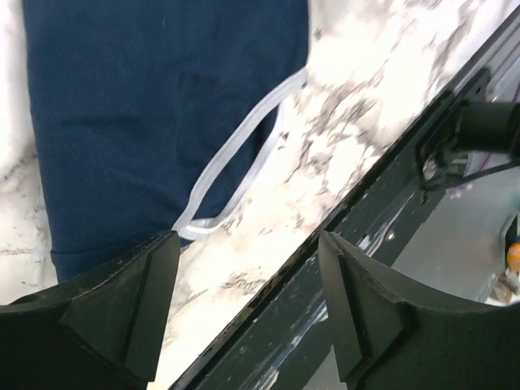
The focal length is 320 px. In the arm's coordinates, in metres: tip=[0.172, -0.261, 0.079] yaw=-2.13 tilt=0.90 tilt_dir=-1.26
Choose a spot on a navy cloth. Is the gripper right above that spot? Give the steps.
Navy cloth: pixel (143, 84)
Spot straight below the gripper: (194, 214)
Offset right in the image: about -0.026 m
Offset up in the image: about 0.072 m
Image right, in the arm's axes = (cos(yaw), sin(yaw)) = (cos(-2.13), sin(-2.13)) = (-0.531, -0.848)
Image up, in the arm's axes = (-sin(yaw), cos(yaw)) = (0.848, -0.531)
Move = offset right * image right + offset up * image up = -0.026 * (-0.531, -0.848) + 0.072 * (0.848, -0.531) = (0.075, -0.016) m
Target = tip + move = (0.172, -0.261) + (0.075, -0.016) = (0.247, -0.277) m
Length of the move = sqrt(0.075^2 + (-0.016)^2) = 0.077 m
Lined up (within 0.02 m)? 0.077 >= 0.02, so no
